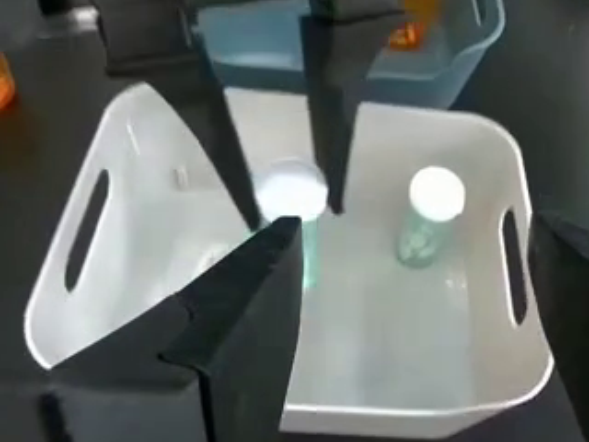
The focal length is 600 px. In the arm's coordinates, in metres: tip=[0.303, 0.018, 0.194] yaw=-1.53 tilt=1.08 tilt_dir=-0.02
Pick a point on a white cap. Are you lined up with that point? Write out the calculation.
White cap: at (435, 190)
Spot straight below the gripper: below the image
Error right in the image ≈ 0.034 m
Error up in the image ≈ 0.109 m
Image right, in the arm's axes = (cos(yaw), sin(yaw)) = (cos(-1.53), sin(-1.53)) = (0.041, -0.999)
Image up, in the arm's axes = (-sin(yaw), cos(yaw)) = (0.999, 0.041)
Move = error right × image right + error up × image up = 0.034 × (0.041, -0.999) + 0.109 × (0.999, 0.041) = (0.110, -0.029) m
New position = tip + move = (0.303, 0.018) + (0.110, -0.029) = (0.413, -0.011) m
Length of the move = √(0.110² + (-0.029)²) = 0.114 m
Lined up (within 0.02 m)? 0.114 ≥ 0.02, so no
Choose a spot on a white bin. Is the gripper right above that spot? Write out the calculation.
White bin: at (418, 360)
Spot straight below the gripper: below the image
Error right in the image ≈ 0.035 m
Error up in the image ≈ 0.053 m
Image right, in the arm's axes = (cos(yaw), sin(yaw)) = (cos(-1.53), sin(-1.53)) = (0.041, -0.999)
Image up, in the arm's axes = (-sin(yaw), cos(yaw)) = (0.999, 0.041)
Move = error right × image right + error up × image up = 0.035 × (0.041, -0.999) + 0.053 × (0.999, 0.041) = (0.054, -0.033) m
New position = tip + move = (0.303, 0.018) + (0.054, -0.033) = (0.357, -0.015) m
Length of the move = √(0.054² + (-0.033)²) = 0.063 m
Lined up (within 0.02 m)? 0.063 ≥ 0.02, so no
